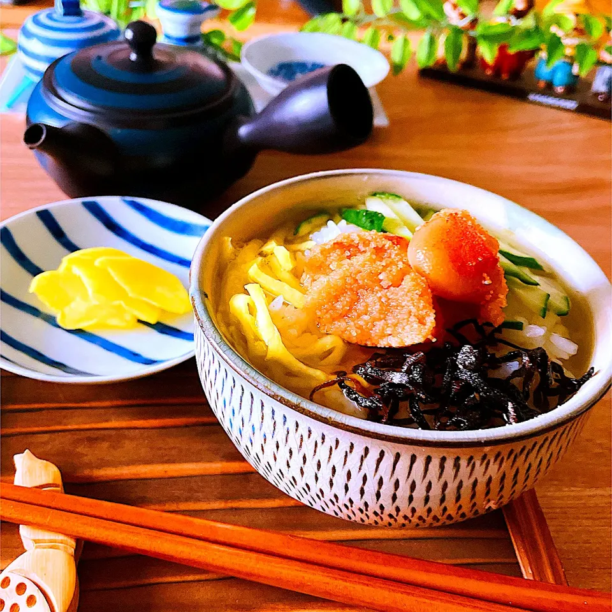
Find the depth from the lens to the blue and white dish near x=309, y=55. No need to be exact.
22 in.
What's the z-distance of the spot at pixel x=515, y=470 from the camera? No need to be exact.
11 in.
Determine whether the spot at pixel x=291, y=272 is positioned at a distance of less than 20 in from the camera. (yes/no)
Yes.
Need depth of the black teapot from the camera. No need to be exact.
15 in.
